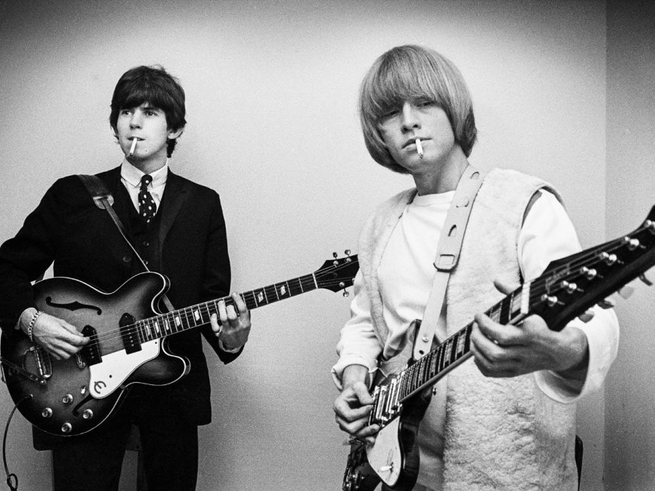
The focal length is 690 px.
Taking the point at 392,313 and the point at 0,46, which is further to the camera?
the point at 0,46

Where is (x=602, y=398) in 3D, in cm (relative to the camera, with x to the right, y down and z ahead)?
(97, 54, 240)

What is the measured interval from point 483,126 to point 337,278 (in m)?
0.86

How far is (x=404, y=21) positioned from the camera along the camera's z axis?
103 inches

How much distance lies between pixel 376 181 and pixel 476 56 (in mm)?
593

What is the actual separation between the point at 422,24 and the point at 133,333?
61.0 inches

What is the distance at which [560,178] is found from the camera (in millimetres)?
2459

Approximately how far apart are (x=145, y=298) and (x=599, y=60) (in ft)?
5.81

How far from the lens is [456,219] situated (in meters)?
1.51

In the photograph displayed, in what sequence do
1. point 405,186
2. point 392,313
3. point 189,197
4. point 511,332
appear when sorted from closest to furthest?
point 511,332 → point 392,313 → point 189,197 → point 405,186

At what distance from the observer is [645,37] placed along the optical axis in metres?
2.09

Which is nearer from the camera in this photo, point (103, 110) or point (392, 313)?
point (392, 313)

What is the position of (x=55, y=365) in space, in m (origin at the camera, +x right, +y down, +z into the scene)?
(-0.79, 0.35, 2.02)

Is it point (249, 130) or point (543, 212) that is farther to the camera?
point (249, 130)

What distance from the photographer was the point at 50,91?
2.74 meters

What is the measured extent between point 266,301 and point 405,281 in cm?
58

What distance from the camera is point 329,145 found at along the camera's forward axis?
267 cm

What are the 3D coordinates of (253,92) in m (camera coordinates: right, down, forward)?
(-0.29, -0.60, 2.71)

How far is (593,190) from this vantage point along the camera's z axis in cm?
244

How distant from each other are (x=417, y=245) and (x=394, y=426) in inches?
16.8

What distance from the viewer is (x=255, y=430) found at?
269cm

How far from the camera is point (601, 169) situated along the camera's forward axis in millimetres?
2446

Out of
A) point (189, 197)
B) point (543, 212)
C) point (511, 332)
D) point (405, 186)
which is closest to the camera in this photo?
point (511, 332)
